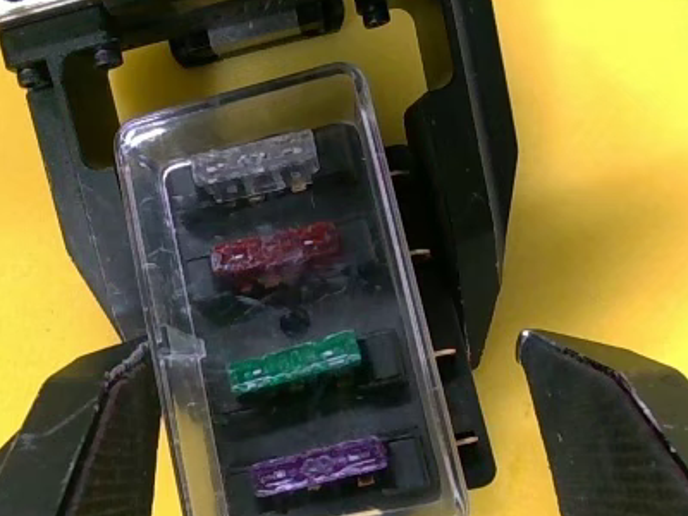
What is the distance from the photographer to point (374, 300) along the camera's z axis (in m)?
0.100

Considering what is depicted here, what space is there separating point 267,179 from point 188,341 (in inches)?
1.06

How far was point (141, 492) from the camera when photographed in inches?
3.64

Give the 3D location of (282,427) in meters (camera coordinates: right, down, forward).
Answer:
(-0.009, 0.025, 0.097)

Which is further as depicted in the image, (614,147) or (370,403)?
(614,147)

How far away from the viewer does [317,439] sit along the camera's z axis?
3.83 inches

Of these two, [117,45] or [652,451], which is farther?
[117,45]

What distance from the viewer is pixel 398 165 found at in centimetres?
12.1

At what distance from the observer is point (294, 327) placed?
3.91 inches

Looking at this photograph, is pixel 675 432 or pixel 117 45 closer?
pixel 675 432

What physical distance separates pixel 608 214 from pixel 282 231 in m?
0.062

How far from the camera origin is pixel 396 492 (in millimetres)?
97

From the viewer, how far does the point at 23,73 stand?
11.1 centimetres

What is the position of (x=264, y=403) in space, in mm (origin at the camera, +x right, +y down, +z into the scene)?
(-12, 21, 97)

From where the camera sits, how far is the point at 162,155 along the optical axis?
0.104m

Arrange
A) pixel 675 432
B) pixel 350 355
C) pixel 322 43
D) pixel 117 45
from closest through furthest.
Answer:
pixel 675 432, pixel 350 355, pixel 117 45, pixel 322 43

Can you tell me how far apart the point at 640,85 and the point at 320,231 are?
0.239 feet

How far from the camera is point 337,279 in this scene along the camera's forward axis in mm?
101

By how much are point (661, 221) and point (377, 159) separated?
0.057m

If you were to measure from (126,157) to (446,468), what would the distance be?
0.219ft

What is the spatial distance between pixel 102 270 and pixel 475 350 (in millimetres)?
64

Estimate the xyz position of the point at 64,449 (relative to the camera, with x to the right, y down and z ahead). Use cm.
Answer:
(-2.9, 2.0, 6.8)

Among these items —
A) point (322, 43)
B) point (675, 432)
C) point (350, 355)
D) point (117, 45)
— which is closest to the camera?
point (675, 432)
